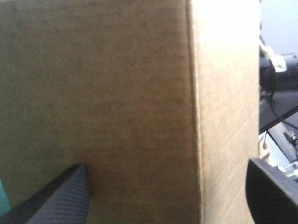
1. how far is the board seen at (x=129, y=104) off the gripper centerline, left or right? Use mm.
Left: 15 millimeters.
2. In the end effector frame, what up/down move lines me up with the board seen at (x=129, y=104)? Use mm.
Up: 38 millimeters.
